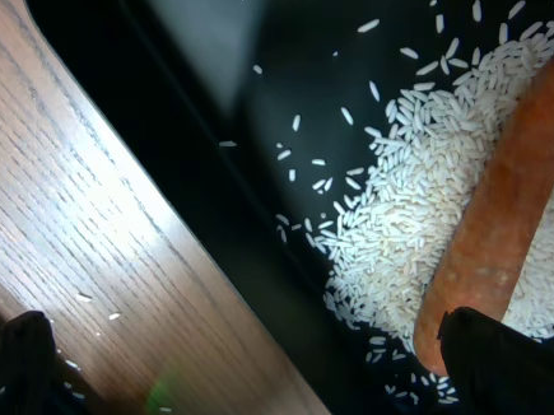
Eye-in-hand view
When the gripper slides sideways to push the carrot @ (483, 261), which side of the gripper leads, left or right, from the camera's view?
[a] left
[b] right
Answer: b
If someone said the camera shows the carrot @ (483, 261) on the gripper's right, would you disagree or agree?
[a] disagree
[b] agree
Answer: b
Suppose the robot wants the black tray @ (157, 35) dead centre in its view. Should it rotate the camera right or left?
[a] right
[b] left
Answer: b
